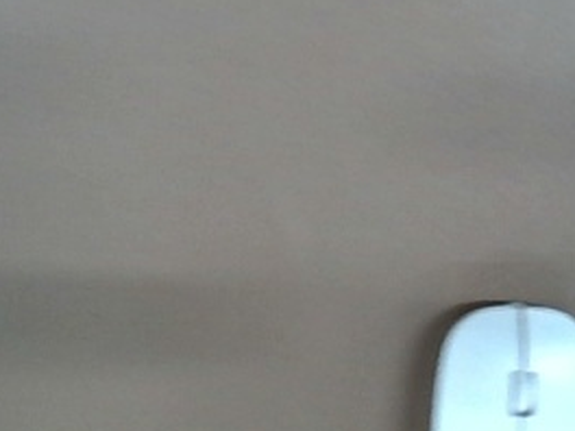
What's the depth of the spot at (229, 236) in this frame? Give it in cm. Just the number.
29.0

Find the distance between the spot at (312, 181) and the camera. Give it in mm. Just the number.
286

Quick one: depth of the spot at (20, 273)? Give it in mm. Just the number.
292

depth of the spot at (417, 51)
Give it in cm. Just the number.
27.6

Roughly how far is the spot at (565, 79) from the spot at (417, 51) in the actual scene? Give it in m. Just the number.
0.052

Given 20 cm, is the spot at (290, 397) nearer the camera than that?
no

